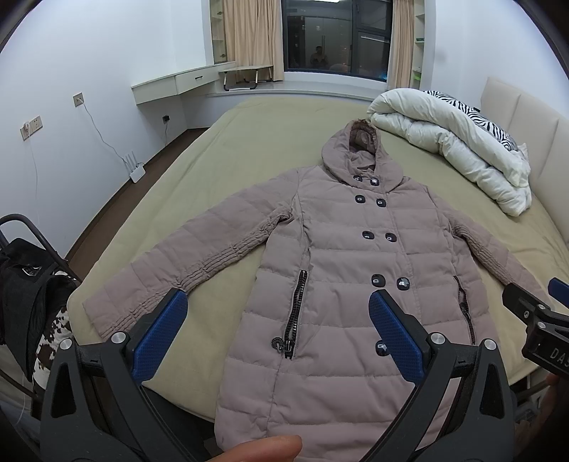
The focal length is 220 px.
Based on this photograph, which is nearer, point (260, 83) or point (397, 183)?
point (397, 183)

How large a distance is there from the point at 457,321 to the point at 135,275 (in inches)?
24.09

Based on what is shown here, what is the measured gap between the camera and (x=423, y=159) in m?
0.762

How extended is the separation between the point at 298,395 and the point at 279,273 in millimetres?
204

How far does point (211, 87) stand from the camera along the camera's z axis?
2005 mm

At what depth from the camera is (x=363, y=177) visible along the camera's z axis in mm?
573

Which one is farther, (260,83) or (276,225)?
(260,83)

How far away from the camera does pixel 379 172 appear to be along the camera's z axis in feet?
1.907

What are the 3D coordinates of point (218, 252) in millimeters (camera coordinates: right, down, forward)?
(-113, 37, 400)

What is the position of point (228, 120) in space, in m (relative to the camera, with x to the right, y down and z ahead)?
(-0.274, -0.614, 1.071)

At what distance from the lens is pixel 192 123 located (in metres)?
2.388

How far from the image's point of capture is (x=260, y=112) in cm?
116.0

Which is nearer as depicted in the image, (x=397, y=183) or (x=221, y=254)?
(x=221, y=254)

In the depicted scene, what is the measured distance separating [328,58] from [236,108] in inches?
90.57

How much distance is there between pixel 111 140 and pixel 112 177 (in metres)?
0.330

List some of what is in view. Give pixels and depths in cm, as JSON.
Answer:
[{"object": "long mauve quilted hooded coat", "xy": [341, 249], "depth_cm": 40.1}, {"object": "rolled white duvet", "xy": [455, 149], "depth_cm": 67.6}, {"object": "zip pocket", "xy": [295, 313], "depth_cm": 31.9}, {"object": "desk", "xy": [178, 82], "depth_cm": 136.1}, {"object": "bed", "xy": [249, 142], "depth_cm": 81.8}]

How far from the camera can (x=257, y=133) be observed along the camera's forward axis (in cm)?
89.9

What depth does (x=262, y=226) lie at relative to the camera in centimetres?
44.1
